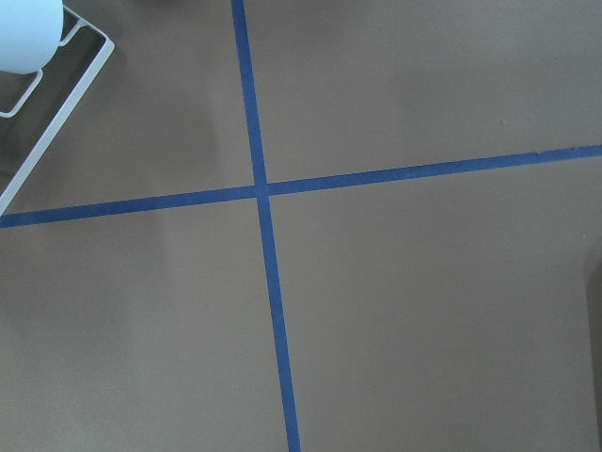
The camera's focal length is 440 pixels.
**Question:** distance from camera to point <522, 185>?
A. 8.7 inches
B. 14.5 inches
**Answer:** B. 14.5 inches

**Question:** Quick one: depth of point <9, 192>?
A. 13.3 inches
B. 7.1 inches
**Answer:** A. 13.3 inches

**Question:** Could you estimate how far point <100, 25> is from the camera?
A. 13.4 inches
B. 7.2 inches
**Answer:** A. 13.4 inches

**Question:** How far does point <549, 132> lie from the point of view of this shot?
A. 1.4 inches
B. 14.5 inches
C. 3.1 inches
D. 6.7 inches
**Answer:** B. 14.5 inches

